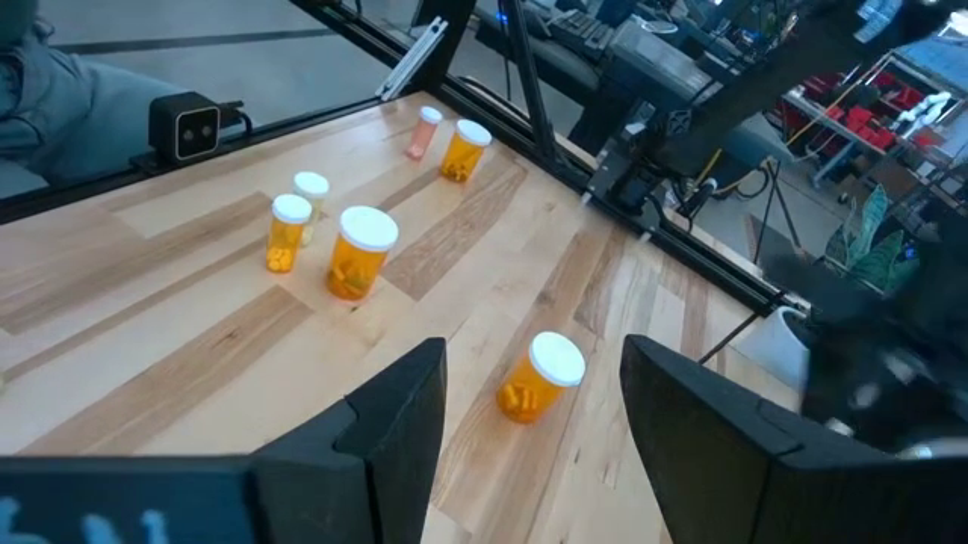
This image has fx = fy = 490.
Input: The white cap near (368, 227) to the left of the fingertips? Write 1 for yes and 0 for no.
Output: 1
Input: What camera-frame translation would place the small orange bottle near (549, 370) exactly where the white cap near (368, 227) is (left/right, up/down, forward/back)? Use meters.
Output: left: 0.136, up: 0.106, forward: 0.017
